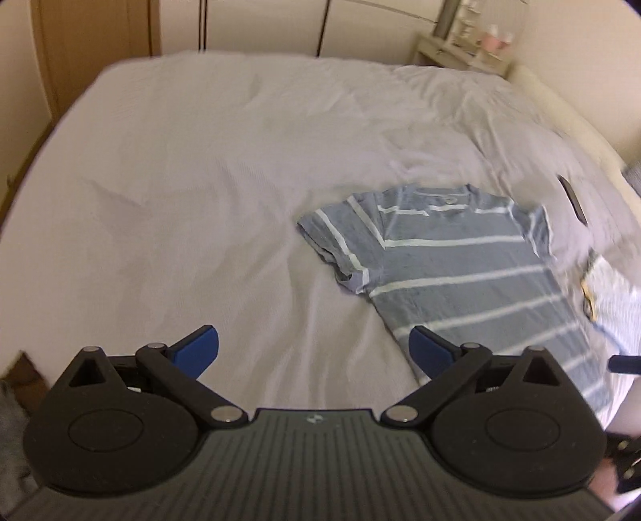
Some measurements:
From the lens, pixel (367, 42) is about 1567 mm away.
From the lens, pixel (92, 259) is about 367 mm away.
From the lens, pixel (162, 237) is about 412 mm away.
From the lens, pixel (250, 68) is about 794 mm away.
